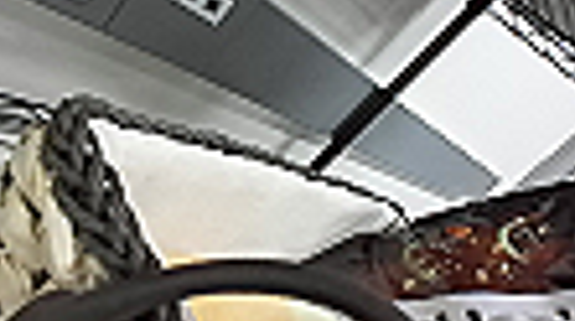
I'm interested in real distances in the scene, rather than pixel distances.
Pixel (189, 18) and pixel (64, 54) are 5.8 inches apart.
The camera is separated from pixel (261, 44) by 23.0 inches.
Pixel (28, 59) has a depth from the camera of 20.3 inches.
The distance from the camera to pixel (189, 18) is 20.0 inches.
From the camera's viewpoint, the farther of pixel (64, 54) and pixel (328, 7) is pixel (328, 7).
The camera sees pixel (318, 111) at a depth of 29.2 inches.
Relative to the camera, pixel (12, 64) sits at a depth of 20.2 inches.
